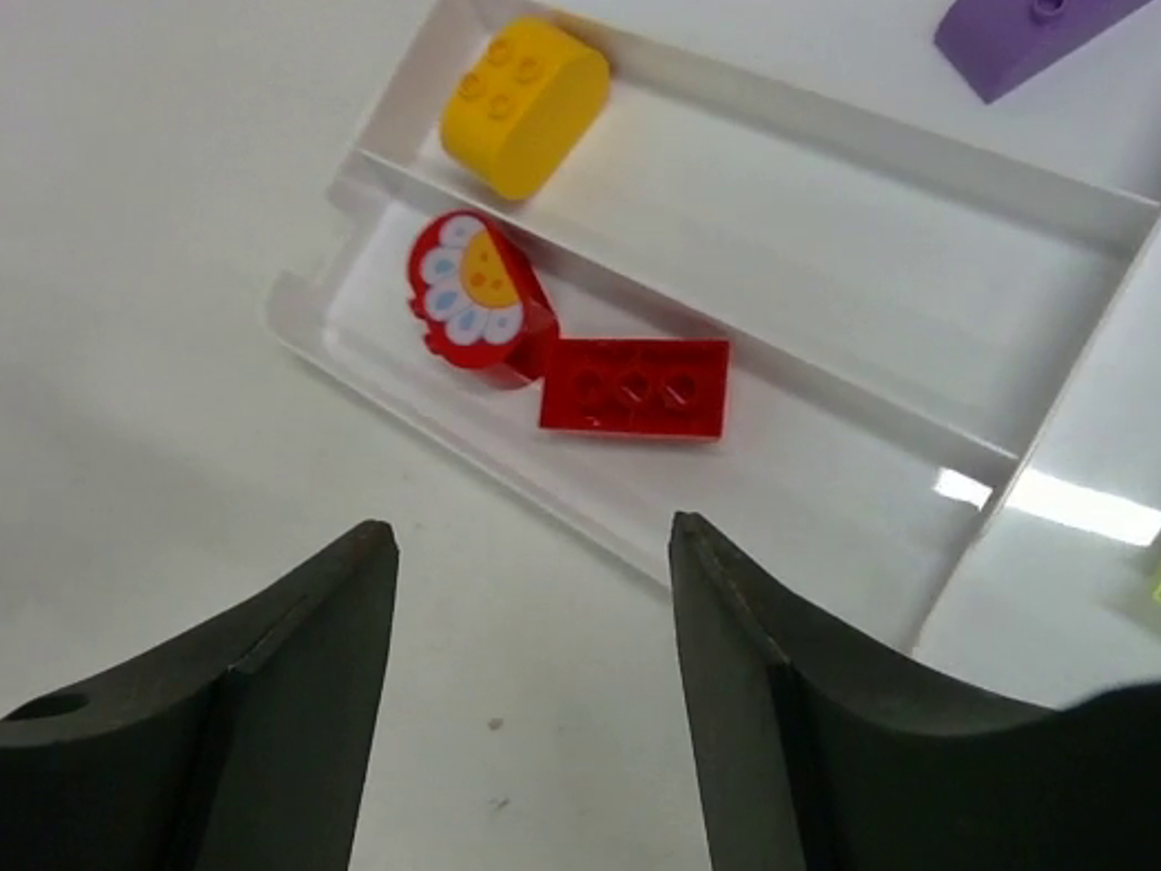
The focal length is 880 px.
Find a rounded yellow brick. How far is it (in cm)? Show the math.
Pixel: (517, 134)
Endpoints: (475, 170), (574, 37)
Apparent span = √((574 - 475)² + (170 - 37)²) = 166 px
Real span ≈ 5.9 cm
Distance = focal length × real span / apparent span = 880 × 5.9 / 166 = 31.3 cm
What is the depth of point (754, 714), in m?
0.080
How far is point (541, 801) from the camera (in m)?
0.300
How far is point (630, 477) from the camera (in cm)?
30.8
